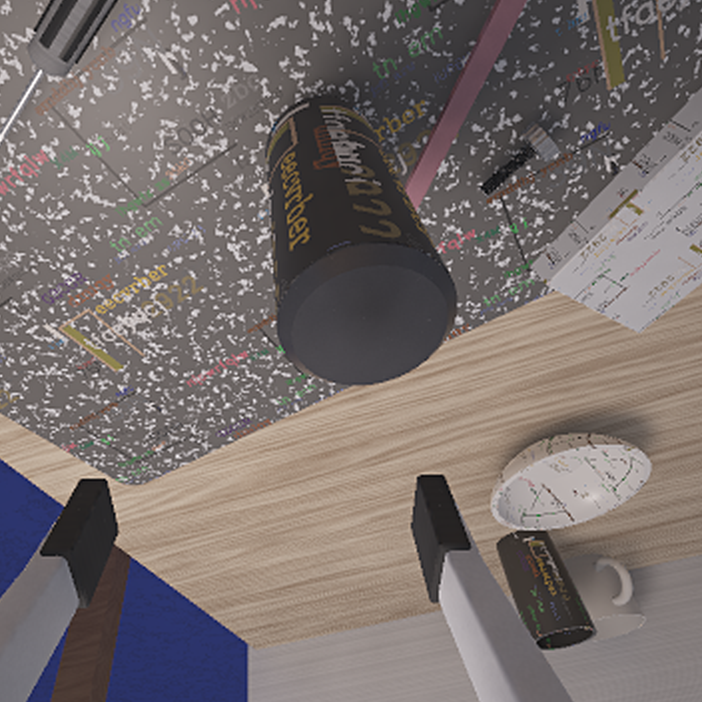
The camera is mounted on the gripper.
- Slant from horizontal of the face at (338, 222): 90 deg
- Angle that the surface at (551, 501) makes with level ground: 43 deg
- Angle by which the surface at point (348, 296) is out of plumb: 90 deg
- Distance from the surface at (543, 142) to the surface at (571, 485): 34 cm
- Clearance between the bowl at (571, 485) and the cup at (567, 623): 7 cm
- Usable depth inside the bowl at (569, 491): 3 cm
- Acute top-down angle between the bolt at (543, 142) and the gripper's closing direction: 48 deg
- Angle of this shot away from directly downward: 44 deg
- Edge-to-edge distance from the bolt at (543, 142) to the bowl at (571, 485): 22 cm
